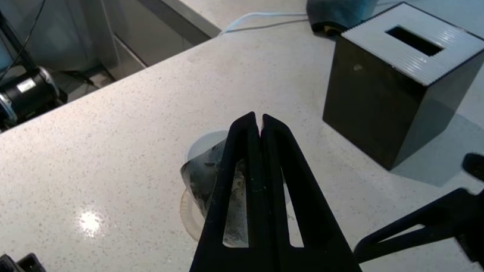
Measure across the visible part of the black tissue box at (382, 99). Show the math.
Real span ≈ 19.6 cm
Edge pixels: (356, 146), (431, 14)
Apparent span = √((431 − 356)² + (146 − 14)²) = 152 px
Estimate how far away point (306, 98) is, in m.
0.632
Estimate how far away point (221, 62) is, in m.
0.701
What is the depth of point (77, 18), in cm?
162.1
